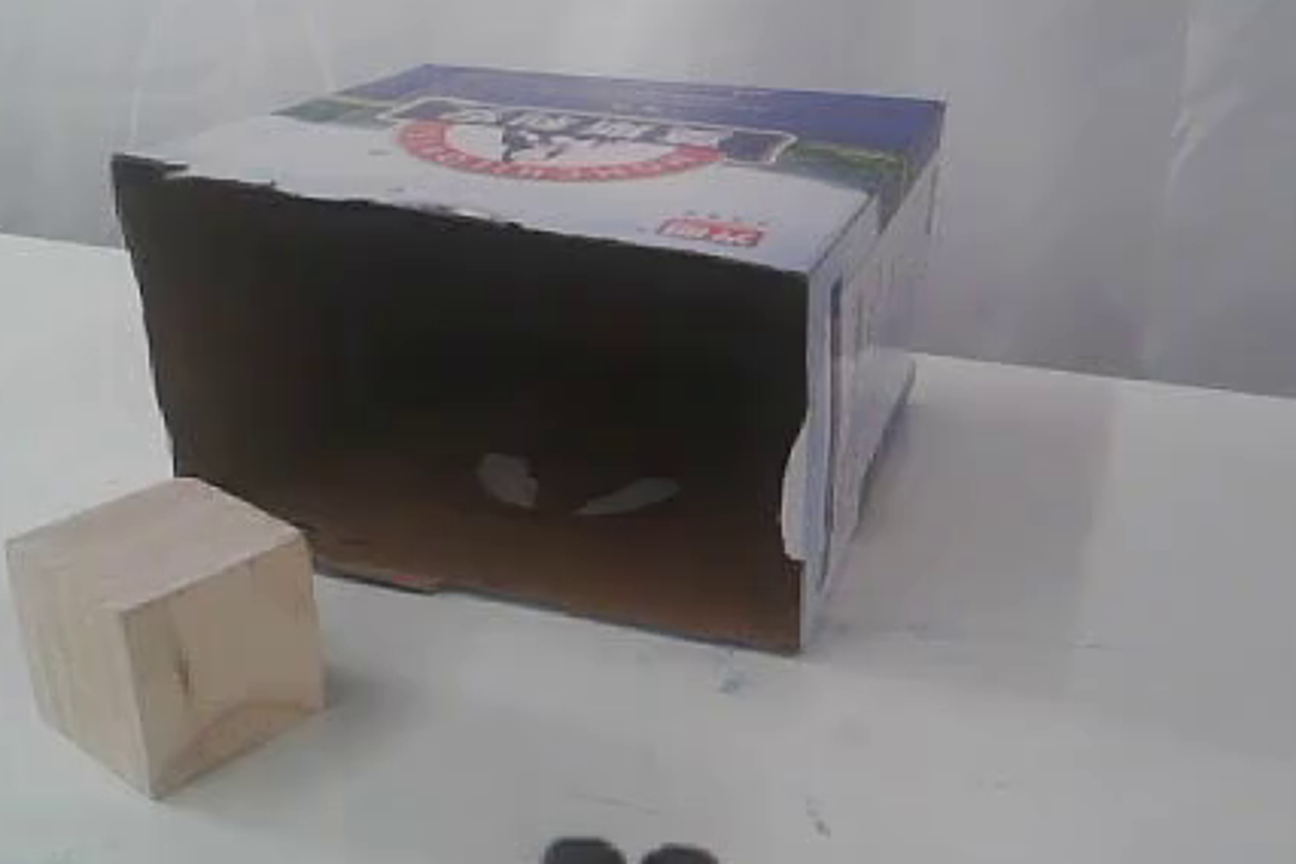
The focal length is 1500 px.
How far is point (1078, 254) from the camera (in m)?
0.752
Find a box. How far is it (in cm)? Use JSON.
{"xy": [549, 351], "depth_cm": 69.4}
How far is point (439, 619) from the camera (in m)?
0.511
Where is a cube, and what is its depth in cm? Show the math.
Location: (165, 634)
Edge pixels: (30, 685), (315, 586)
Apparent span = √((315 - 30)² + (685 - 586)²) = 302 px
Physical span ≈ 9.0 cm
Depth = focal length · physical span / apparent span = 1500 · 9.0 / 302 = 44.7 cm
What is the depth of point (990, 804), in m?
0.426
